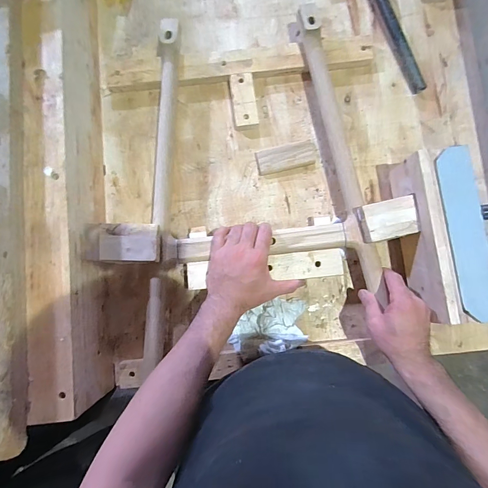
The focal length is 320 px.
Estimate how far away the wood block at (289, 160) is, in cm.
59.0
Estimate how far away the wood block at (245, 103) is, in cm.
59.5
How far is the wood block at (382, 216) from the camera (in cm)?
50.1
